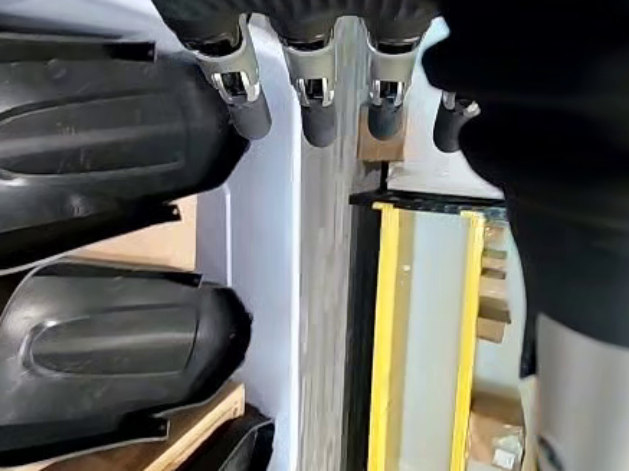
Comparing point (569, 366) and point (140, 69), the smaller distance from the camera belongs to point (569, 366).
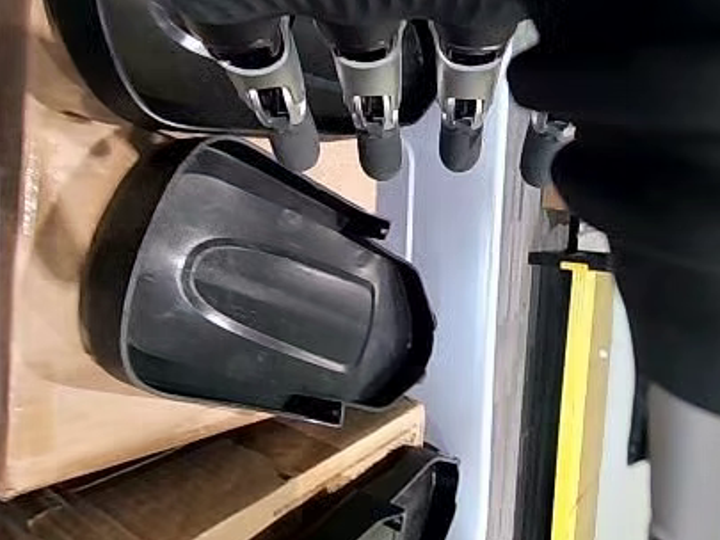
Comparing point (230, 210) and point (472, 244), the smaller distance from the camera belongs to point (230, 210).
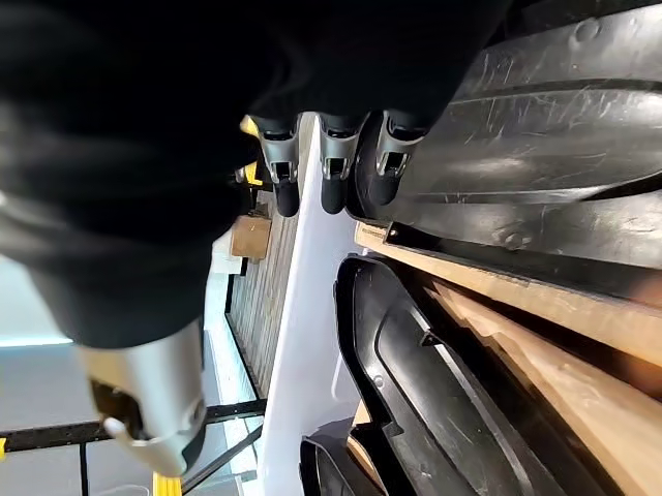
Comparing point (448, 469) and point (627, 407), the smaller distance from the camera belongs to point (627, 407).
